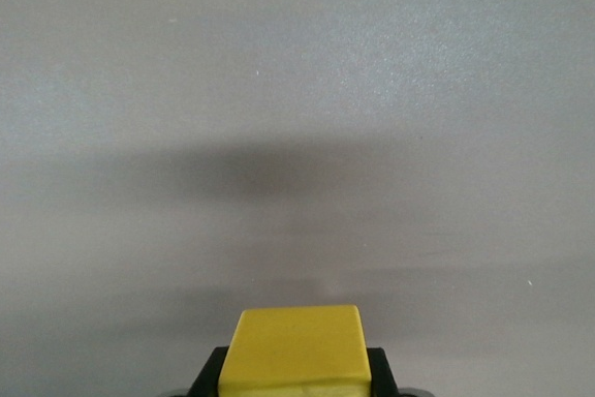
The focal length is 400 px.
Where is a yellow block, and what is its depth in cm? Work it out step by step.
Pixel: (294, 384)
Edges: (219, 386), (369, 386)
Size in the image = 369 − 219 = 150 px
True size ≈ 4.7 cm
Distance from the camera = focal length × true size ÷ size in the image = 400 × 4.7 ÷ 150 = 12.5 cm
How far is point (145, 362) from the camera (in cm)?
23.4
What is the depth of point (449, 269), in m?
0.213
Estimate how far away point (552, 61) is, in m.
0.185
